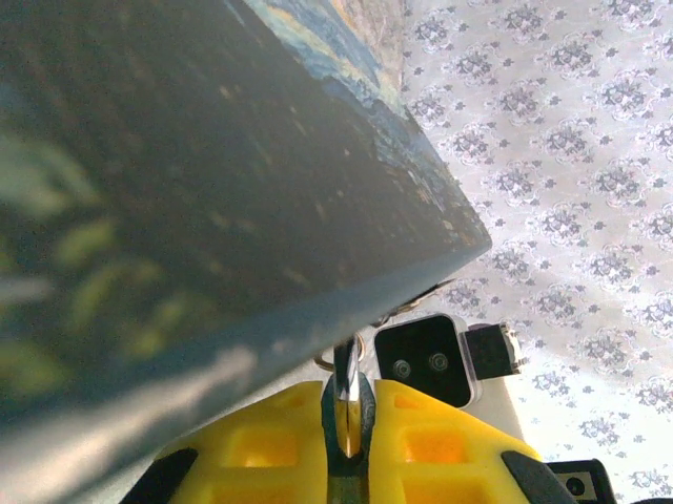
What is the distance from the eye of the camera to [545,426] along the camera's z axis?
0.602m

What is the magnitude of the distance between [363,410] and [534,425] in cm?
64.5

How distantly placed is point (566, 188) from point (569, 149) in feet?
0.178

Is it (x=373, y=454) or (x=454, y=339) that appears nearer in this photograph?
(x=373, y=454)

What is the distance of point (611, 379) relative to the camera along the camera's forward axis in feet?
1.867

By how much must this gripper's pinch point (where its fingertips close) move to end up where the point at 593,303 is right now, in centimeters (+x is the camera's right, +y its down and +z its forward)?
(35.1, 3.7, 47.9)

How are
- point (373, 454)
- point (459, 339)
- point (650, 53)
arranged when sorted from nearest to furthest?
point (373, 454)
point (459, 339)
point (650, 53)

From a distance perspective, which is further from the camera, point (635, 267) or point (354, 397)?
point (635, 267)

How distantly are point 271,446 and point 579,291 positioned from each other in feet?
2.022

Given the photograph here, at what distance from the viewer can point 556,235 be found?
585 millimetres

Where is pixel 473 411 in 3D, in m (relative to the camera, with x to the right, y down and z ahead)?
(0.058, 0.070, 0.180)

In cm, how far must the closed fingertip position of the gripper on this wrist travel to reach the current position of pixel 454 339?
11.0

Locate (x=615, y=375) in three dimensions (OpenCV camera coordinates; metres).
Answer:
(0.381, 0.171, 0.567)

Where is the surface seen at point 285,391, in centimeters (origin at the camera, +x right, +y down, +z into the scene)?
(-1.2, 2.8, 8.5)

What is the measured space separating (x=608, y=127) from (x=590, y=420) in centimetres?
41.1

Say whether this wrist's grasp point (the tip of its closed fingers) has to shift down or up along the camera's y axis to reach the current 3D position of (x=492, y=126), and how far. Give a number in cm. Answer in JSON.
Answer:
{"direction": "up", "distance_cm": 22.2}

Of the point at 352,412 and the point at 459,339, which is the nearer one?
the point at 352,412

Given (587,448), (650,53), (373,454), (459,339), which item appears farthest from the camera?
(587,448)

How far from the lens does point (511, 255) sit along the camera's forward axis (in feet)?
1.993

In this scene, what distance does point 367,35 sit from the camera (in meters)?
0.437

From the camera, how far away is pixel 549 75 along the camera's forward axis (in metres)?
0.578

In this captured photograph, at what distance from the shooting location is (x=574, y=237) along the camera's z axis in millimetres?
577

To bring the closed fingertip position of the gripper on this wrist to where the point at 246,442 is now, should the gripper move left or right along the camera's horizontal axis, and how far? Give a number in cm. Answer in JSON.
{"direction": "left", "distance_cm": 1.8}

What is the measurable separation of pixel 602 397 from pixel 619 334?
93 millimetres

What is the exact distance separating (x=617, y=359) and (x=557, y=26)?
472mm

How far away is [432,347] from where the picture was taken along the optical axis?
0.194m

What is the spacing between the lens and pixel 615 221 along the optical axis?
55.8 centimetres
